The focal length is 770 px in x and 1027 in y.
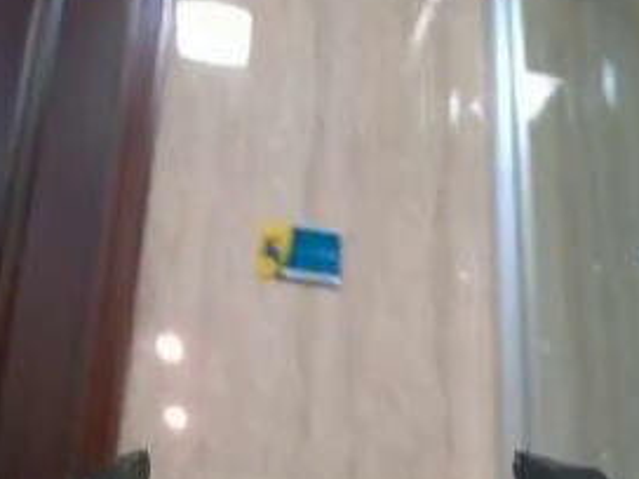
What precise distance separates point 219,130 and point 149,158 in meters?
0.107

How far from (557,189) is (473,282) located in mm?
150

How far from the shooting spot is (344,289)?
102.2cm

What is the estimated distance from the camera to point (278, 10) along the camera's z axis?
1137 millimetres

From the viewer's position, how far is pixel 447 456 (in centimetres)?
97.3

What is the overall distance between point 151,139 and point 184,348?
0.729ft

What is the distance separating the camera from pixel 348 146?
1092 mm

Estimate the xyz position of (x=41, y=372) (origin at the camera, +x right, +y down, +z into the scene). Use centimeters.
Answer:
(-37.8, 13.4, 101.7)

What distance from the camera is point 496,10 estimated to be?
1.171 metres

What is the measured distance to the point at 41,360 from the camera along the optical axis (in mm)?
1022

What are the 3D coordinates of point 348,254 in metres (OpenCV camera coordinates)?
(0.038, 0.015, 1.040)

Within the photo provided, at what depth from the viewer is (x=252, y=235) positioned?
40.35 inches

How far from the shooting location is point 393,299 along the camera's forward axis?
40.52 inches

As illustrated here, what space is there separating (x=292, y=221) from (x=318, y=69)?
191 millimetres

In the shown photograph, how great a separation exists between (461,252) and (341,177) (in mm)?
185

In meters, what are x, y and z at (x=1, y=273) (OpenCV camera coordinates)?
(-0.447, 0.035, 1.048)

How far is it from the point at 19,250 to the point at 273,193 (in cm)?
36.6

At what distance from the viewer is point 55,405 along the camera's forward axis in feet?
3.303
